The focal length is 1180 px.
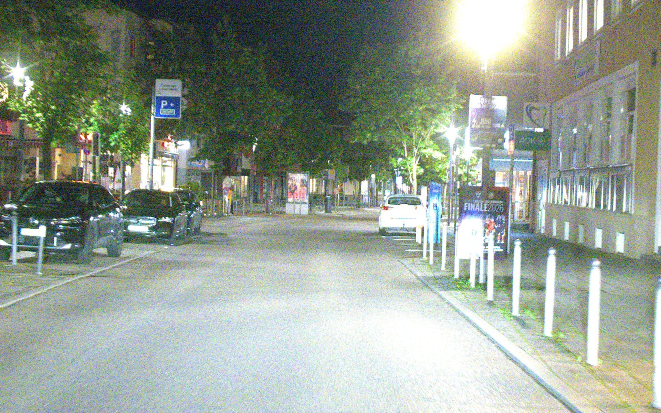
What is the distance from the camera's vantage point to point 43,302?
48.9 ft

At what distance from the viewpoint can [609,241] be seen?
31.2 metres

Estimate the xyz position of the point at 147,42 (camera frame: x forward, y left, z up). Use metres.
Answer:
(60.71, 9.31, 8.20)

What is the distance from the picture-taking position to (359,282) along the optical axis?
20.3 metres

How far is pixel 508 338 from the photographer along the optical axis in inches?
482

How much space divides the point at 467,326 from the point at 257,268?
383 inches

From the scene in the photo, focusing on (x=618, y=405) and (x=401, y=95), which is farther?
(x=401, y=95)

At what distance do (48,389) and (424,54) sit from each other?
161ft

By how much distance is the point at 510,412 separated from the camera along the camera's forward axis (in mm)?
8286

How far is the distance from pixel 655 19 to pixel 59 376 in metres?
20.2

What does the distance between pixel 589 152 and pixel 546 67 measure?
16.6m

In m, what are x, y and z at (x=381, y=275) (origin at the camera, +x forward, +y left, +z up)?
(21.78, -0.99, -1.34)

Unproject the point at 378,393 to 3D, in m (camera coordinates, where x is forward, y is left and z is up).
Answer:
(8.92, -0.38, -1.43)

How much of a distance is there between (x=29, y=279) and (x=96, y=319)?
5130mm

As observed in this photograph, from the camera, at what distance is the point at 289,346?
37.9ft

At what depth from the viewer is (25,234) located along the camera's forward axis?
66.2ft

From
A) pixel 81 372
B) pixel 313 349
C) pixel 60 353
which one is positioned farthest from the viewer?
pixel 313 349

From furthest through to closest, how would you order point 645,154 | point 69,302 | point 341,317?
point 645,154 > point 69,302 > point 341,317

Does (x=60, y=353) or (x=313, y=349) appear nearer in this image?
(x=60, y=353)

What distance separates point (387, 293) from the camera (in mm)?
18109

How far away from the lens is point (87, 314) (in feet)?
45.6

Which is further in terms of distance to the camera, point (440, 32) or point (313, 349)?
point (440, 32)

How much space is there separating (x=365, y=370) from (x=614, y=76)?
22.8 m
